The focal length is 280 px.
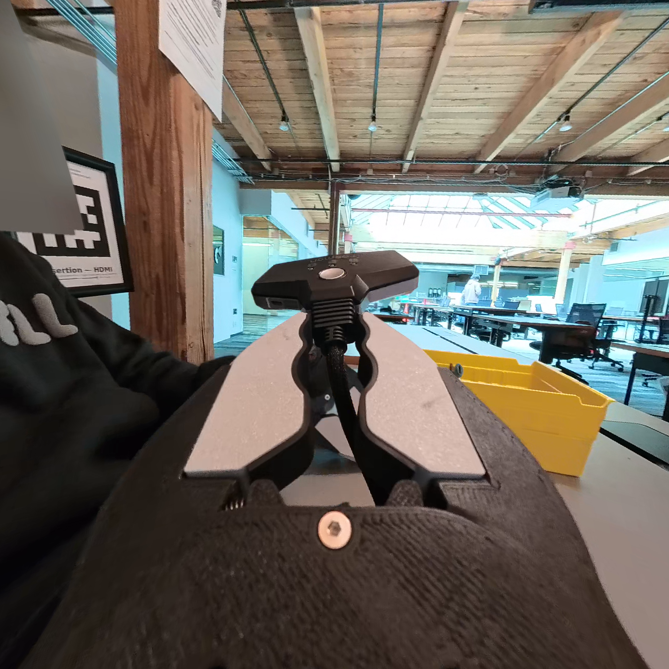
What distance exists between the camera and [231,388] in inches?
3.34

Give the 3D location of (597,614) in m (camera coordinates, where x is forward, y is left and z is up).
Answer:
(0.044, -0.041, -0.044)

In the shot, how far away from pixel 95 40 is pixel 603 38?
422.1cm

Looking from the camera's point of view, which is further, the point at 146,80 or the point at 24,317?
the point at 146,80

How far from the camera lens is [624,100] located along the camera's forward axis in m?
3.420

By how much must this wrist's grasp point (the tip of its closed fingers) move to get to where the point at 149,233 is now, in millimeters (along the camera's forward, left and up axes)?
(634, 513, 271)

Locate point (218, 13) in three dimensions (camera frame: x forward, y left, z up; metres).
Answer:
(0.867, 0.359, 0.991)

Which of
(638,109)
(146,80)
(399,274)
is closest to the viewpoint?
(399,274)

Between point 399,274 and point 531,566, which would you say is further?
point 399,274

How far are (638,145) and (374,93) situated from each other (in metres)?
4.172

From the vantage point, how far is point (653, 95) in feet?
10.241

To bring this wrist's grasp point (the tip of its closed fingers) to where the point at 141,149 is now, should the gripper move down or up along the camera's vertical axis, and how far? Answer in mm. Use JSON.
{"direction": "up", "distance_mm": 485}

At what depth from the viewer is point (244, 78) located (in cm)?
336.7

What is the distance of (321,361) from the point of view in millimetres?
243

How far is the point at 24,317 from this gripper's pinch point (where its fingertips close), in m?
0.347

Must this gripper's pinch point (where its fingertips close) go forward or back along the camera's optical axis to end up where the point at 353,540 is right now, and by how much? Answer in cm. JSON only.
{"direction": "back", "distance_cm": 9.6}

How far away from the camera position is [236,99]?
3.646 m

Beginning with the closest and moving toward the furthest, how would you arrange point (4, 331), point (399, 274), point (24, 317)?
point (399, 274), point (4, 331), point (24, 317)

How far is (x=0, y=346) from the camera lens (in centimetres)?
24.7

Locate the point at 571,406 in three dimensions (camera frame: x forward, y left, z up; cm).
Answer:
(31.7, -26.7, -8.2)

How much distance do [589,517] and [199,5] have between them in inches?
53.59

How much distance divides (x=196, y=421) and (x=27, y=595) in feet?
0.699

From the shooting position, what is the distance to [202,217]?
0.868 meters

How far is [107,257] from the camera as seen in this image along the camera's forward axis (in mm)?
687

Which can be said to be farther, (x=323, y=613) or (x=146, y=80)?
(x=146, y=80)

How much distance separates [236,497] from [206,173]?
1.039m

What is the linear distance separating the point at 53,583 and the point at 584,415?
48.1 cm
